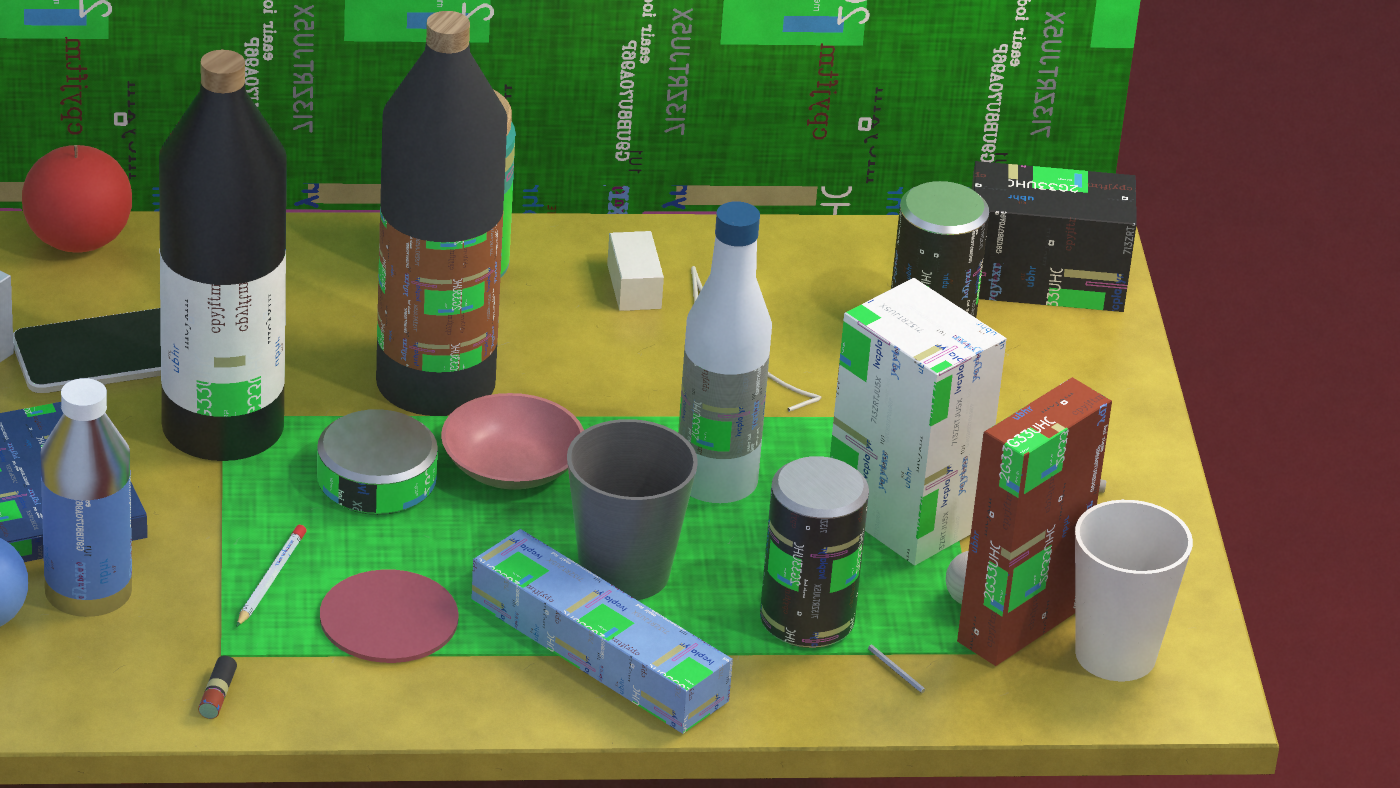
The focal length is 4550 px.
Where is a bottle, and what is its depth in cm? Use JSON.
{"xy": [222, 271], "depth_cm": 315.1}
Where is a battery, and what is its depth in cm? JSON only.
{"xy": [217, 687], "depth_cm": 303.7}
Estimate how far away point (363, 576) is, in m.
3.152
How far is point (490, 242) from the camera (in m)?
3.242
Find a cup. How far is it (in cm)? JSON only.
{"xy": [1126, 585], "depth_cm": 305.8}
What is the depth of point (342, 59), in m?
3.576
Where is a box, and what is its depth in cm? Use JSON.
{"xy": [635, 271], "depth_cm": 341.9}
